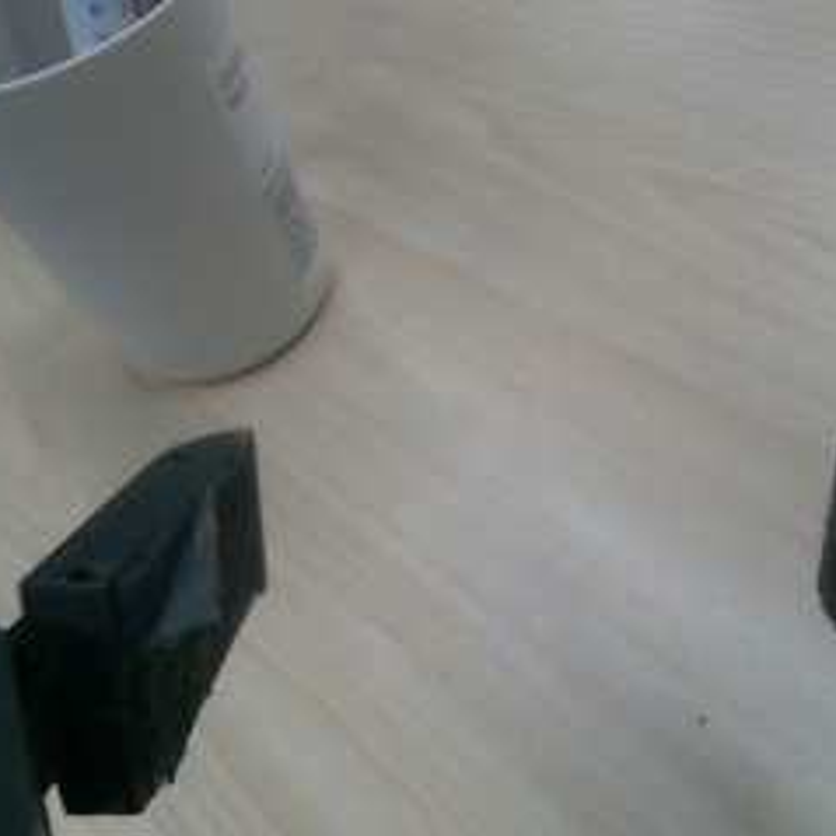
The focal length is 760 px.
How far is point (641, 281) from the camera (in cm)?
22.0
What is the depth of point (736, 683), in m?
0.15
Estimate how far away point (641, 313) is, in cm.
21.3
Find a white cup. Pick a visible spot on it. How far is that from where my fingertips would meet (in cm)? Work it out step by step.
Where the fingertips would meet: at (531, 463), depth ≈ 11.2 cm
White cup: at (110, 141), depth ≈ 16.1 cm
Ahead = object depth − fingertip depth = 16.1 − 11.2 = 4.9 cm
Right of the fingertips ≈ -8.5 cm
Down from the fingertips ≈ -6.6 cm
Straight-line distance = √(ahead² + right² + down²) = √(4.9² + (-8.5)² + (-6.6)²) = 11.8 cm
